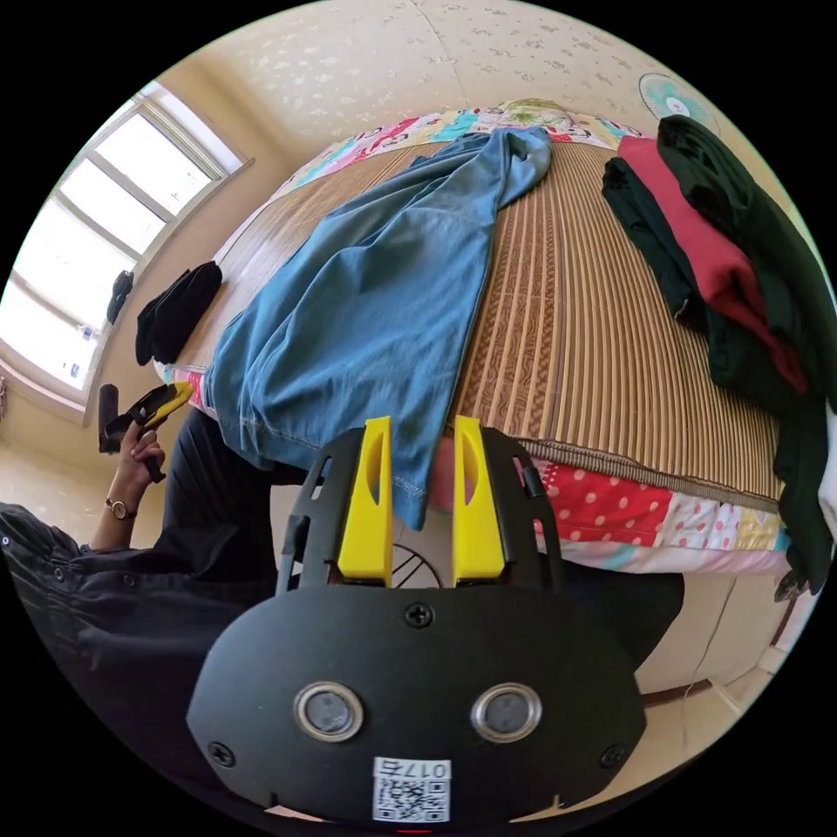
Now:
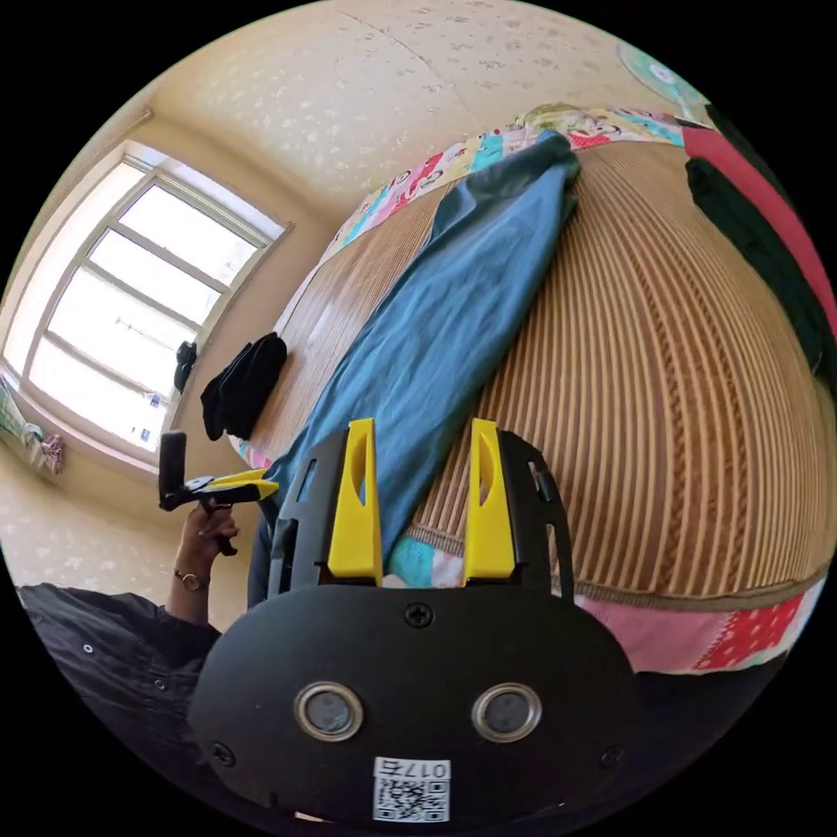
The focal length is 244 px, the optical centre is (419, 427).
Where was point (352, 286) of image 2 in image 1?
[293, 224]
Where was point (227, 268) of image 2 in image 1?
[173, 199]
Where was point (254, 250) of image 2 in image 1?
[207, 182]
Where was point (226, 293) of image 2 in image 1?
[171, 222]
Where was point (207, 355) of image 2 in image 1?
[142, 284]
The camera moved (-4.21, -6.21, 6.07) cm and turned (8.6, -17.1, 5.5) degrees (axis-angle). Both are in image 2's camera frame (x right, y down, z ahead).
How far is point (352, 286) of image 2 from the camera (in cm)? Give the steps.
Same point in image 1: (293, 224)
Lens distortion: too large to triangulate
Depth: about 48.5 cm
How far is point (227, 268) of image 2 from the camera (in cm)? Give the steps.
Same point in image 1: (173, 199)
Lens distortion: too large to triangulate
Depth: about 101.5 cm
